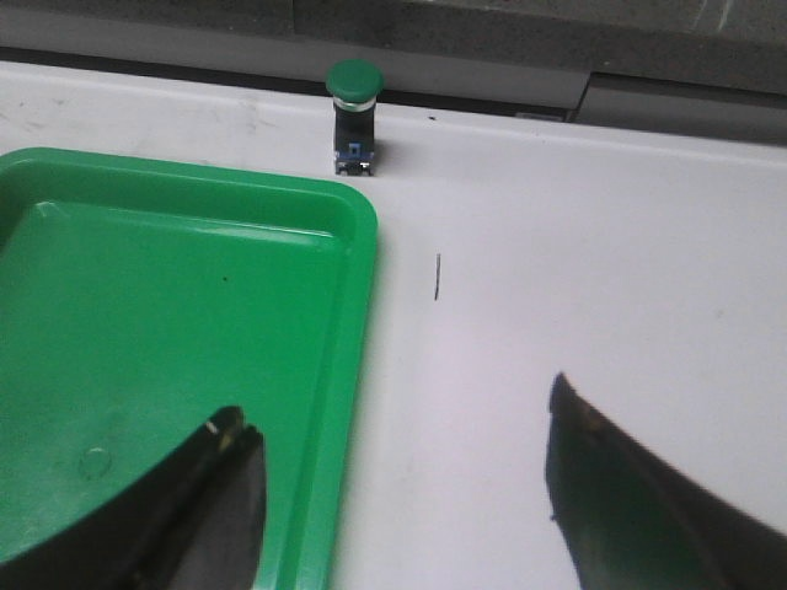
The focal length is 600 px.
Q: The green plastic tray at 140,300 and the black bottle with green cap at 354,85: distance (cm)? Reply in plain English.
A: The Euclidean distance from the green plastic tray at 140,300 to the black bottle with green cap at 354,85 measures 19.3 centimetres.
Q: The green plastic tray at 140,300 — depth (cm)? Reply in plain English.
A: The green plastic tray at 140,300 has a depth from the camera of 37.9 centimetres.
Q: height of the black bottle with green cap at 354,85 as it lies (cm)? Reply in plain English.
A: The black bottle with green cap at 354,85 stands 7.5 centimetres high.
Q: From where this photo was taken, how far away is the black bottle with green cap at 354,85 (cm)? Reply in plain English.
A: The black bottle with green cap at 354,85 is at a depth of 39.6 centimetres.
